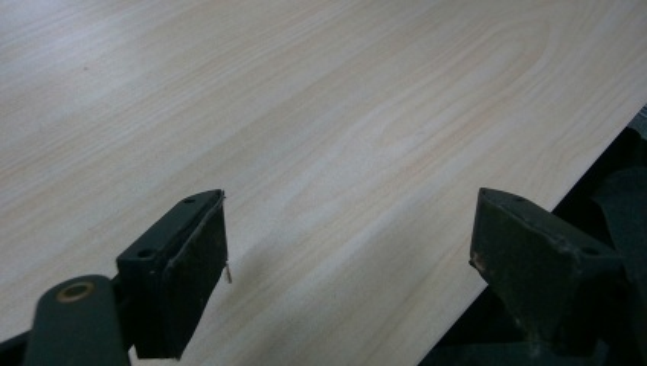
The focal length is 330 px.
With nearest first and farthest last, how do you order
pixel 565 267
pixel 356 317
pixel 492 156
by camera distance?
pixel 565 267 → pixel 356 317 → pixel 492 156

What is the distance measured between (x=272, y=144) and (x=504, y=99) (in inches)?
4.33

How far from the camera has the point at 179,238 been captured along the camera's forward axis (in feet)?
0.226

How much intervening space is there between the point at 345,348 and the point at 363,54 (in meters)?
0.131

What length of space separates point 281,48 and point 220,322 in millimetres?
126

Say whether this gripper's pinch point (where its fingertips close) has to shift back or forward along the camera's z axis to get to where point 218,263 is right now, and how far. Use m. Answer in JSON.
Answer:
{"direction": "back", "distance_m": 0.025}

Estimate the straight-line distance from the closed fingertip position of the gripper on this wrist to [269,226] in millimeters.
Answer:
33

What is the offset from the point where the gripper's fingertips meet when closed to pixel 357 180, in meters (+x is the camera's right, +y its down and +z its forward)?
(0.004, -0.008, 0.020)

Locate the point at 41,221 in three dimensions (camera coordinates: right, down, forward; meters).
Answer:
(-0.104, 0.014, 0.121)

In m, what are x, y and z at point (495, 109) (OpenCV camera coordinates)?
(0.079, -0.034, 0.152)

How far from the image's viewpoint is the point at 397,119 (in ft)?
0.484

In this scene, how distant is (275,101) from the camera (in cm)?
14.9

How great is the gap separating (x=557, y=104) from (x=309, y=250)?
0.136 metres

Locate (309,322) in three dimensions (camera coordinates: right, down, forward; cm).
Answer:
(-0.5, 4.6, 11.0)

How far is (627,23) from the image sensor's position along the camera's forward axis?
181 mm

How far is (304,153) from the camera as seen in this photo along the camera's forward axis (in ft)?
0.453

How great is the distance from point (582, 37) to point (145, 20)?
0.230 m

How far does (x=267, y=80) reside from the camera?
0.155 m

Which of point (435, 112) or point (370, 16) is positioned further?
point (370, 16)

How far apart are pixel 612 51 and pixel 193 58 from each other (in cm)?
21.4

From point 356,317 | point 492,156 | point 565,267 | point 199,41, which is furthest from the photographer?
point 199,41

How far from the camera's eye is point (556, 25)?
0.587 feet

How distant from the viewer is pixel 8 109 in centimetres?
14.2

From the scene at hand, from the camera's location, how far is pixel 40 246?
0.385 ft

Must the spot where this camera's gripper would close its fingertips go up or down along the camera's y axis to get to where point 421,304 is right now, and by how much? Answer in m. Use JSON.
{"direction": "down", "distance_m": 0.034}

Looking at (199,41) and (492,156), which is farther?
(199,41)

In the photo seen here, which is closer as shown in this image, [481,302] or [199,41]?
[481,302]
